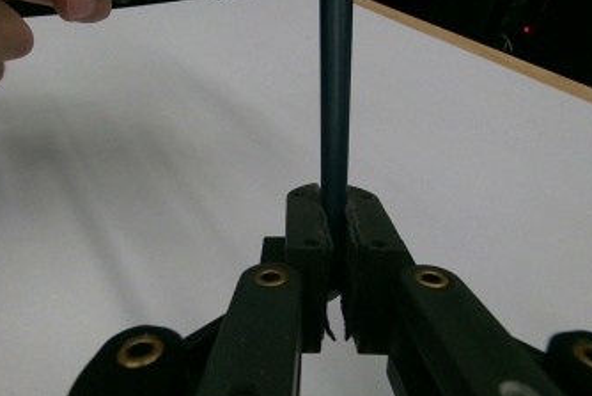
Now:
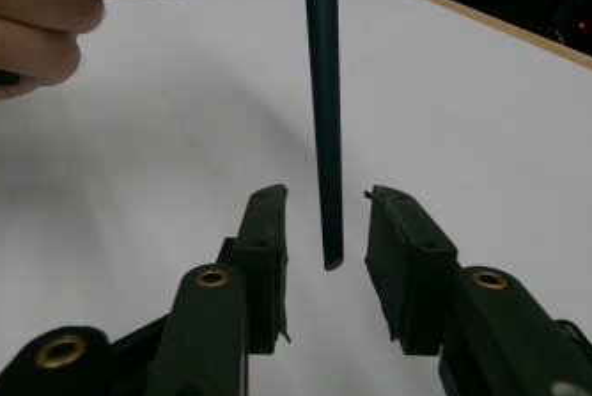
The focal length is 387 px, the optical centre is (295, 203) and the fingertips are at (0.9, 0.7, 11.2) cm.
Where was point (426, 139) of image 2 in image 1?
[363, 141]
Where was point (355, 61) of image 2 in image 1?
[298, 69]
